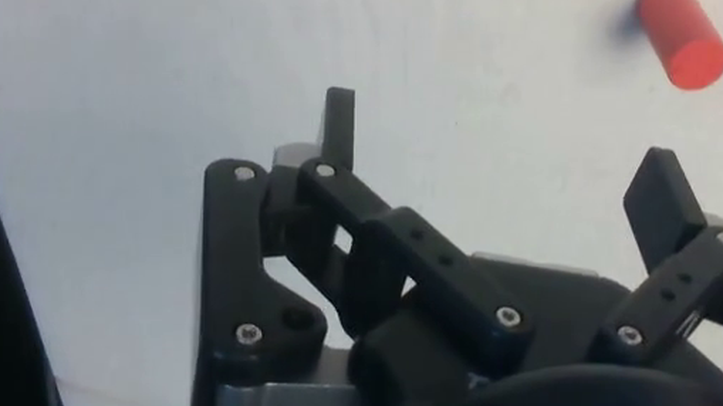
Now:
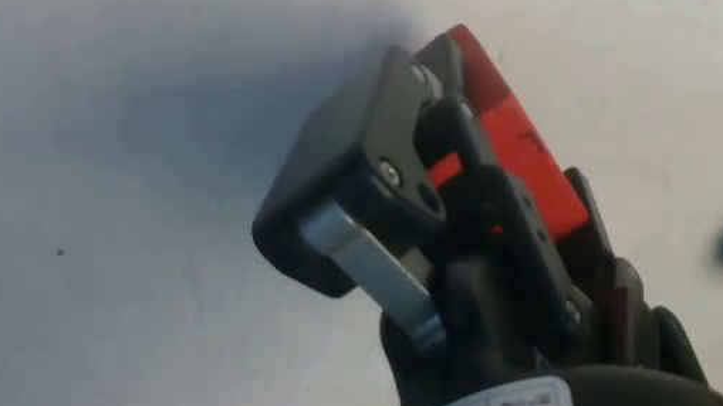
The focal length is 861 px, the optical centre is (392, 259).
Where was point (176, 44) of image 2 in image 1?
out of view
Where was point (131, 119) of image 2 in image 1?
out of view
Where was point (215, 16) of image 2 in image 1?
out of view
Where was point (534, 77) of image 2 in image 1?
out of view
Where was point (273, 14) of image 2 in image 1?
out of view
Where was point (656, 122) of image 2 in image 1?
out of view
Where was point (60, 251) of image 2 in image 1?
out of view
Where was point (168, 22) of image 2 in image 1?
out of view
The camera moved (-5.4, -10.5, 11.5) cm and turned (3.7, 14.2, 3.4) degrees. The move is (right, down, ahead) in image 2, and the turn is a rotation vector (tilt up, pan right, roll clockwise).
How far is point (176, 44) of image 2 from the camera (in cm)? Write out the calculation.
In image 1: out of view, so can't triangulate
Depth by eye ≈ 26.8 cm
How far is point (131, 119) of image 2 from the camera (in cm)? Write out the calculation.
In image 1: out of view, so can't triangulate
Depth by eye ≈ 28.1 cm
